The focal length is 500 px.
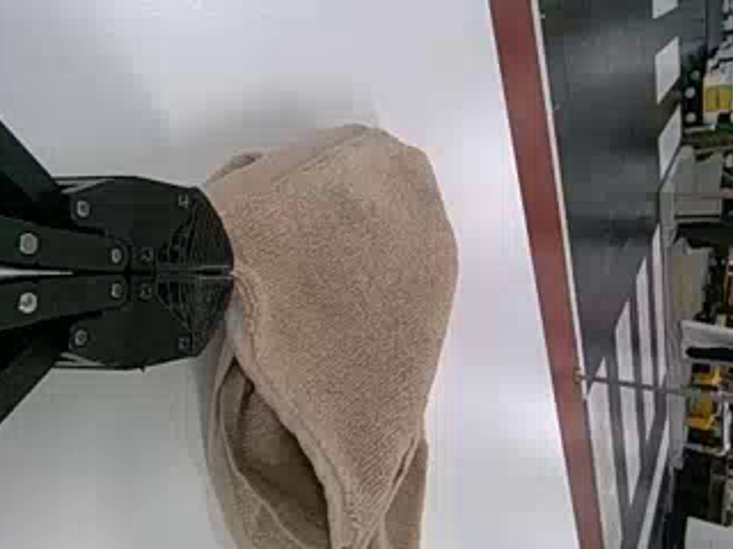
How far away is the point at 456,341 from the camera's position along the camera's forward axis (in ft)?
1.528

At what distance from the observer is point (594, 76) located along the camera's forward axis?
139.01 inches

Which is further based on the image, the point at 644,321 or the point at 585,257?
the point at 644,321

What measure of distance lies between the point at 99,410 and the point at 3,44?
0.572 feet

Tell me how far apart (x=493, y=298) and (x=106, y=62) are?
0.391 metres

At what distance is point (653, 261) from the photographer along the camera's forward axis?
5.566m

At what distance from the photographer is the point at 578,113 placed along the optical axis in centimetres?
326.6

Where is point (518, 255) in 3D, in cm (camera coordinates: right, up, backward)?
(17.2, 2.2, -54.8)

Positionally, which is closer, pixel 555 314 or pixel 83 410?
pixel 83 410

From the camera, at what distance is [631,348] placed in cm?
476.9

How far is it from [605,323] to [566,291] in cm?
108.1

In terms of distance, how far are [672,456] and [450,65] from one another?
8.590 meters

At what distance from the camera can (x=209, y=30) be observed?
0.284 meters

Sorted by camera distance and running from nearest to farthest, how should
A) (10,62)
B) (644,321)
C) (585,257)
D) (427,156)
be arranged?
1. (10,62)
2. (427,156)
3. (585,257)
4. (644,321)

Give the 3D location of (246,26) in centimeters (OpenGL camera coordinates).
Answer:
(-7.1, 14.9, -30.0)

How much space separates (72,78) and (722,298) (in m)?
11.444

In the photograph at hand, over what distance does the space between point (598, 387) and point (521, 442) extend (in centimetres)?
379.0

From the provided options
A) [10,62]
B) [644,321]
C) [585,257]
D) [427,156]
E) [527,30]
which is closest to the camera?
[10,62]

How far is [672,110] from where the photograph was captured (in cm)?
640.9

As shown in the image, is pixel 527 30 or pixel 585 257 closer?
pixel 527 30

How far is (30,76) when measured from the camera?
0.767 ft

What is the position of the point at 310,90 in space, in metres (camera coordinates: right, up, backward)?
(-0.037, 0.124, -0.335)

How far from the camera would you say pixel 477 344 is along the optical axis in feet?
1.619
